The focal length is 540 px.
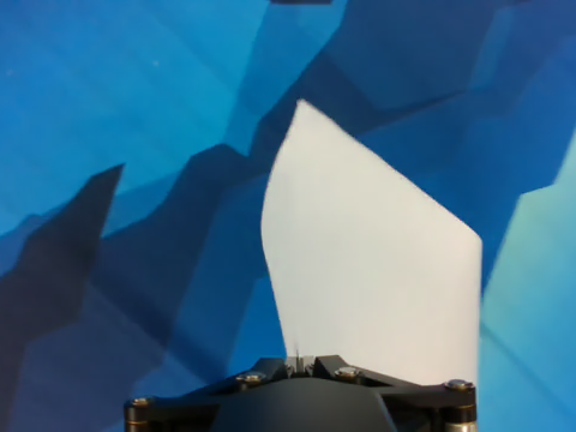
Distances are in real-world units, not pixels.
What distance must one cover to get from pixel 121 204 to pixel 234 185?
95mm

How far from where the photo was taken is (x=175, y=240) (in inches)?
18.40

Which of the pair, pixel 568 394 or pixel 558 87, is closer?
pixel 558 87

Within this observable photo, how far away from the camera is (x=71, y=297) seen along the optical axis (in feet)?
1.536

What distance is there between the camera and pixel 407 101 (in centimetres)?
46.4

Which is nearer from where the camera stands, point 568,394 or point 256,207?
point 256,207

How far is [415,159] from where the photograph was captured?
47.4 centimetres

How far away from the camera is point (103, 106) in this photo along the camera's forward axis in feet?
1.451

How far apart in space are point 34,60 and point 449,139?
346 millimetres

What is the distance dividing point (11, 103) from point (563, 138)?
1.531 feet

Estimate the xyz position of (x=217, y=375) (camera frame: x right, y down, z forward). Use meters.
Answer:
(-0.064, 0.144, 0.493)

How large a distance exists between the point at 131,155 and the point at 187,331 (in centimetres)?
16.1

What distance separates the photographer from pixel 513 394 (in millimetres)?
525

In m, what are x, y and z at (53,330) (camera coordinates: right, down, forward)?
(-0.201, 0.098, 0.472)

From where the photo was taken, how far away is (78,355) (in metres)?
0.479

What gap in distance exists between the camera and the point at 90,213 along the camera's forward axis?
45.7 centimetres

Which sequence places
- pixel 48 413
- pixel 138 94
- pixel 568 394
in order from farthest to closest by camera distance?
1. pixel 568 394
2. pixel 48 413
3. pixel 138 94

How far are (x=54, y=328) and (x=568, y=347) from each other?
0.477 metres

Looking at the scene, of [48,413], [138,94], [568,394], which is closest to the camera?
[138,94]

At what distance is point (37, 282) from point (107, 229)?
7.4 centimetres

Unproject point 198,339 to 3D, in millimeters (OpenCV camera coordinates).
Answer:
(-80, 110, 486)

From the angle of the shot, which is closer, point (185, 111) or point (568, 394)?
point (185, 111)

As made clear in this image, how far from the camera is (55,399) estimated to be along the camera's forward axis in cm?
48.4
